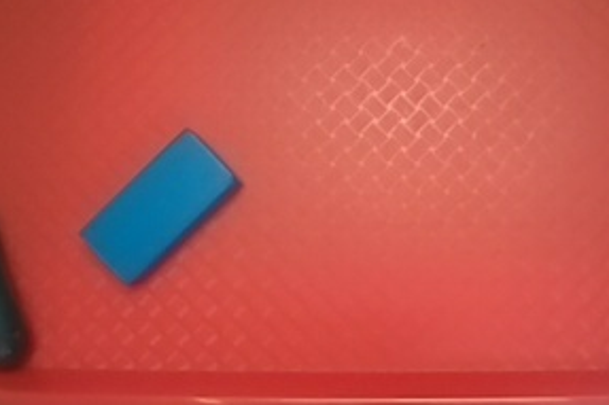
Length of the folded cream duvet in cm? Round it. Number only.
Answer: No folded cream duvet in this image.
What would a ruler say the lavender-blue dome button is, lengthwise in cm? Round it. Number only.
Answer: Lavender-blue dome button not found.
